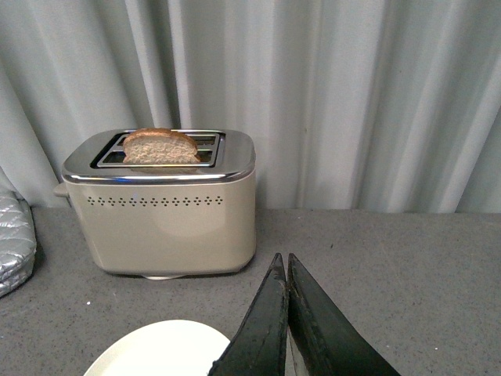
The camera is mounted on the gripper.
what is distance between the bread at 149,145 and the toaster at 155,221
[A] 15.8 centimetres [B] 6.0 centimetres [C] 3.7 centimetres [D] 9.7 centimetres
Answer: [D]
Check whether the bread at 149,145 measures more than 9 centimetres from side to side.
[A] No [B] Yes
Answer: [A]
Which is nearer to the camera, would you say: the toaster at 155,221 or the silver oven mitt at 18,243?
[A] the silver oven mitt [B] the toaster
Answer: [B]
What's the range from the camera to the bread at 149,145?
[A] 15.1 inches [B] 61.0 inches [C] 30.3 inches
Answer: [A]
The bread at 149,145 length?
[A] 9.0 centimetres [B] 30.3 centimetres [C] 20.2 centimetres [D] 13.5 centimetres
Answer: [A]
